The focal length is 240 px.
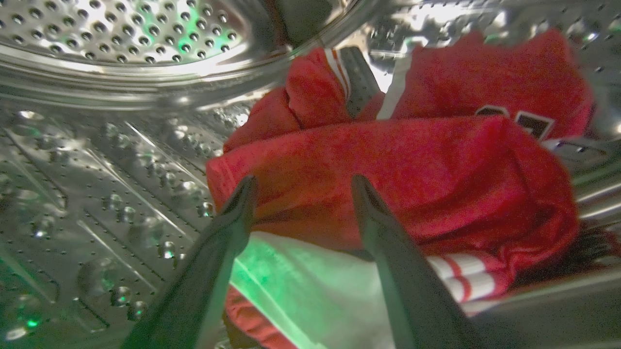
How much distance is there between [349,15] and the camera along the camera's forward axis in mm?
255

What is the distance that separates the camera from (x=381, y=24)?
0.811 ft

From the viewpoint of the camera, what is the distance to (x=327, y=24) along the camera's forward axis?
26.5cm
